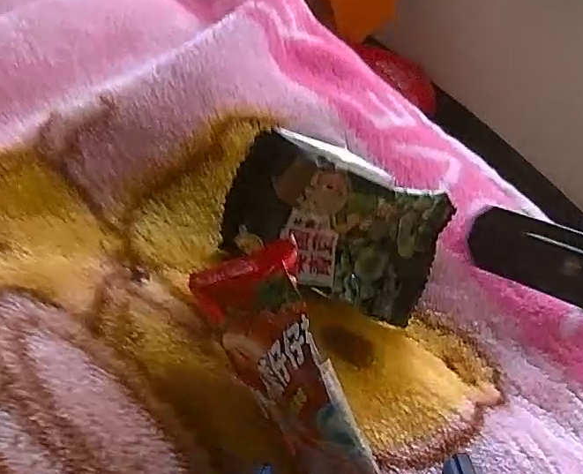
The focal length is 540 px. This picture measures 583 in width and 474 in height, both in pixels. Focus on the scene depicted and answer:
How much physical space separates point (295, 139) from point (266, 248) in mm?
40

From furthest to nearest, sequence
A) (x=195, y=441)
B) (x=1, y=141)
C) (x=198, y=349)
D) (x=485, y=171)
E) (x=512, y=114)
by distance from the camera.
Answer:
(x=512, y=114) → (x=485, y=171) → (x=1, y=141) → (x=198, y=349) → (x=195, y=441)

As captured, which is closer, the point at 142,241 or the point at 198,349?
the point at 198,349

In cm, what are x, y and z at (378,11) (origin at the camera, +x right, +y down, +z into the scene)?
(21.4, -61.4, 135.9)

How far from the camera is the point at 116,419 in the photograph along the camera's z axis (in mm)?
122

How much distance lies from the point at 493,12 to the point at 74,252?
1.443 metres

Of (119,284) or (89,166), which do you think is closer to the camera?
(119,284)

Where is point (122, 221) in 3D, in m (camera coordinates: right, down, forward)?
(-0.056, -0.007, 0.174)

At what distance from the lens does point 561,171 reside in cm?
134.8

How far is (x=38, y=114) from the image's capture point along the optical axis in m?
0.181

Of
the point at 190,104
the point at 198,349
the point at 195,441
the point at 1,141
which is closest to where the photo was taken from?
the point at 195,441

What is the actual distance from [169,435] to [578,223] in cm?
147.0

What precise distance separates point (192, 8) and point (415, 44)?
4.382ft

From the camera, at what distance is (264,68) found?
237 millimetres

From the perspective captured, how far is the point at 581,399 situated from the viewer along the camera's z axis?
0.653ft

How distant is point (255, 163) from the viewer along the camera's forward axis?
16.6 cm

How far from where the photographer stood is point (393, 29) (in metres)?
1.516

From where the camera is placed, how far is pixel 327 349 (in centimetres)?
16.6

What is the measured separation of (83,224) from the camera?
16.6 centimetres

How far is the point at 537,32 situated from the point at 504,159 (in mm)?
384

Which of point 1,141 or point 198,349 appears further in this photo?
point 1,141

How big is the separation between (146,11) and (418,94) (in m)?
1.213

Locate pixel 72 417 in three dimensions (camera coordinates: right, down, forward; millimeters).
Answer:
(-53, 40, 117)
